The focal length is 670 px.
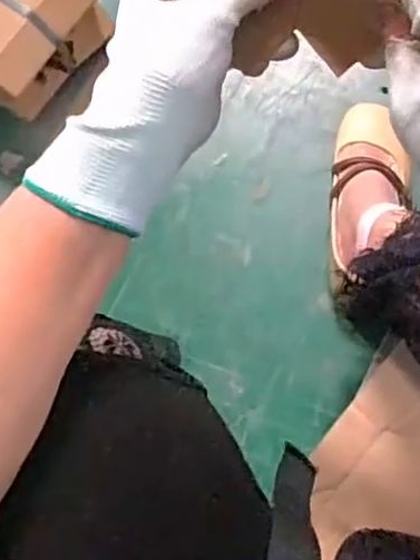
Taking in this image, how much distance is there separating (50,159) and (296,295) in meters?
0.492

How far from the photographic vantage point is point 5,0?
73.8cm

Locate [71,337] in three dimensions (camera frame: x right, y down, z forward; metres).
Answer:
(-0.062, 0.025, 0.322)

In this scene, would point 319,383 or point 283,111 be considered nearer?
point 319,383

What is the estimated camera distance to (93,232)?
301 mm

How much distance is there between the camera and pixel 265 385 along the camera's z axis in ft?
2.398

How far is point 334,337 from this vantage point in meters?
0.733

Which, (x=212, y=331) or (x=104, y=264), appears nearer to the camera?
(x=104, y=264)

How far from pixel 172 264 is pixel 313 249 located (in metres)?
0.163

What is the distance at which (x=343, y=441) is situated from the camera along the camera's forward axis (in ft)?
1.927

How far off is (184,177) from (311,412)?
11.70 inches

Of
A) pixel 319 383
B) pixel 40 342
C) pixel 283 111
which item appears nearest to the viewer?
pixel 40 342

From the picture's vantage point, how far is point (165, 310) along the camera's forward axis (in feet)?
2.515

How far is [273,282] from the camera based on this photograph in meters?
0.763

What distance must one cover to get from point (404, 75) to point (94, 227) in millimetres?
150

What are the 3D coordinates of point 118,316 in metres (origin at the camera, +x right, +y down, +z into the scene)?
(-0.100, 0.038, 0.772)

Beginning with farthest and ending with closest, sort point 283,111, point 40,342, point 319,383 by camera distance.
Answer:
point 283,111 → point 319,383 → point 40,342

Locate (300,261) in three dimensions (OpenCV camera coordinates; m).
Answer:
(0.104, -0.022, 0.766)

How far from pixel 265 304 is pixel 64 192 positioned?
48.6 centimetres

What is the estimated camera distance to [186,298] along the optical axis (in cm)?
76.4

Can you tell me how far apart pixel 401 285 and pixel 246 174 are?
1.172 ft

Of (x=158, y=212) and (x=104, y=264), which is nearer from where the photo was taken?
(x=104, y=264)

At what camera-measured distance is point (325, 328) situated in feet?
2.424
